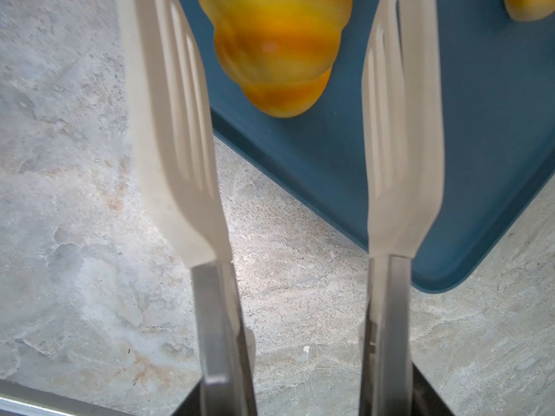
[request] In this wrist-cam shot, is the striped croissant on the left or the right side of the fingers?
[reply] left
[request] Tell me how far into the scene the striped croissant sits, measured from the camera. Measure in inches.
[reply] 3.9
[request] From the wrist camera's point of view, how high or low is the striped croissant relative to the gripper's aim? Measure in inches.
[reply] up: 4.1
